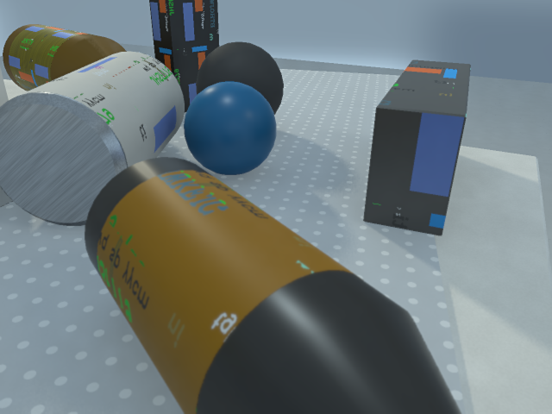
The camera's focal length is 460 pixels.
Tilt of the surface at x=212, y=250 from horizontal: 19°
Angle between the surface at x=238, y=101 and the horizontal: 39°
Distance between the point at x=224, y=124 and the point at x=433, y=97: 10.9 centimeters
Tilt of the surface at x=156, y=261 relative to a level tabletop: 47°
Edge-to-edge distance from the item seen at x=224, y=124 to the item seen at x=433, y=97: 6.3 centimeters
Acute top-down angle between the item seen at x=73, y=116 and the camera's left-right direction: 87°
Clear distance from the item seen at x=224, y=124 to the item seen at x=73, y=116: 0.9 centimeters
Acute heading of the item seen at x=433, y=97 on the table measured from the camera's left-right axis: 69°
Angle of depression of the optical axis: 27°
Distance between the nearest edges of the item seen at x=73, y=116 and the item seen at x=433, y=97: 11.3 centimeters
